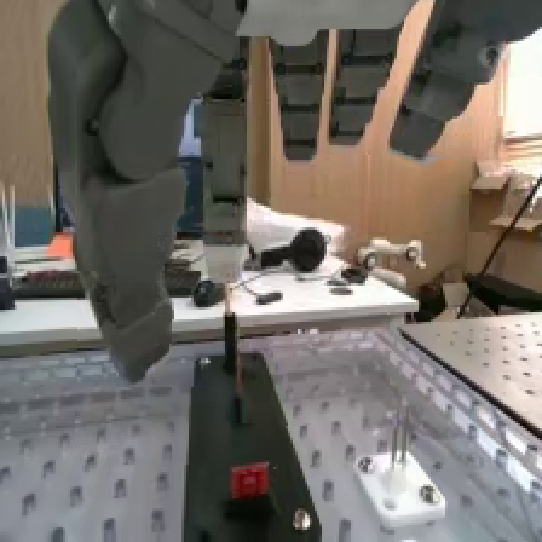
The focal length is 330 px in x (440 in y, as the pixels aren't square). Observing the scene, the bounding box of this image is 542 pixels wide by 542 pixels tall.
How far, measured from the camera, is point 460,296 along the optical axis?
242.6 cm

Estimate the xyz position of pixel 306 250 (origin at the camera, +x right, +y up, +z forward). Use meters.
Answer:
(0.095, 0.044, 1.000)

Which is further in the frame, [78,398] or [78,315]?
[78,315]

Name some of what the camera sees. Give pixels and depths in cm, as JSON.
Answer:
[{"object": "strip", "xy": [214, 448], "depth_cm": 21.7}]

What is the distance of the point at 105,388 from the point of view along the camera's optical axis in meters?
0.298

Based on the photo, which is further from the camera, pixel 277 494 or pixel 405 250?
pixel 405 250

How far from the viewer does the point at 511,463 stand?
218mm

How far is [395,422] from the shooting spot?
0.256 m

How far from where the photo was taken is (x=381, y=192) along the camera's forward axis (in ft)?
9.199

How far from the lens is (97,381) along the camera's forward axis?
1.016 feet

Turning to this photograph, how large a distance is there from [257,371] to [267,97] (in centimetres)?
255.8

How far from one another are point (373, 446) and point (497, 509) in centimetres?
7.3

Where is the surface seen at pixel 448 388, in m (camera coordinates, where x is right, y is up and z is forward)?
(0.158, -0.081, 0.299)

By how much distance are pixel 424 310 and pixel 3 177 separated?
3486 mm

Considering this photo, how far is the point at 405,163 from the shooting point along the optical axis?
284.2 cm

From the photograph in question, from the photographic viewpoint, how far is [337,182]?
8.782ft

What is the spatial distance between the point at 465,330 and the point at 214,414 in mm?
345

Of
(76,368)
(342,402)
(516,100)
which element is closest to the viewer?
(342,402)
